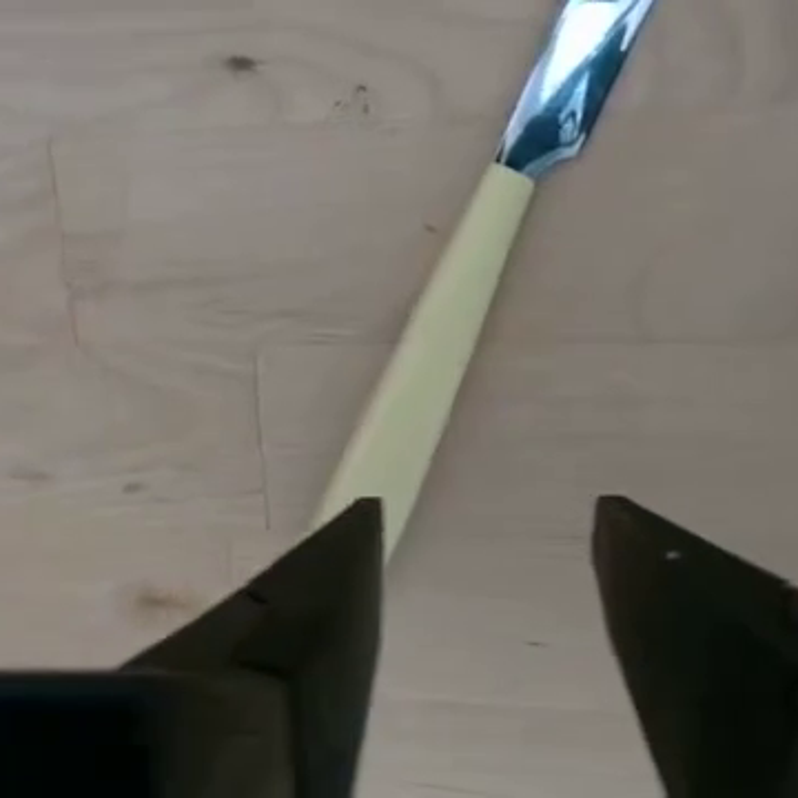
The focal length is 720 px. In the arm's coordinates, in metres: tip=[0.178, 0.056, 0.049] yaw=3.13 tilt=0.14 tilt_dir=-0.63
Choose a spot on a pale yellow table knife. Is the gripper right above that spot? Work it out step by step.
Pale yellow table knife: pixel (397, 435)
Where the gripper would land: (493, 415)
Error right in the image ≈ -0.022 m
Error up in the image ≈ -0.005 m
Image right, in the arm's axes = (cos(yaw), sin(yaw)) = (cos(3.13), sin(3.13)) = (-1.000, 0.012)
Image up, in the arm's axes = (-sin(yaw), cos(yaw)) = (-0.012, -1.000)
Move = error right * image right + error up * image up = -0.022 * (-1.000, 0.012) + (-0.005) * (-0.012, -1.000) = (0.022, 0.005) m
Goal = tip + move = (0.178, 0.056) + (0.022, 0.005) = (0.200, 0.061) m
Length of the move = sqrt(0.022^2 + 0.005^2) = 0.023 m
Lined up (within 0.02 m)? 0.023 >= 0.02, so no
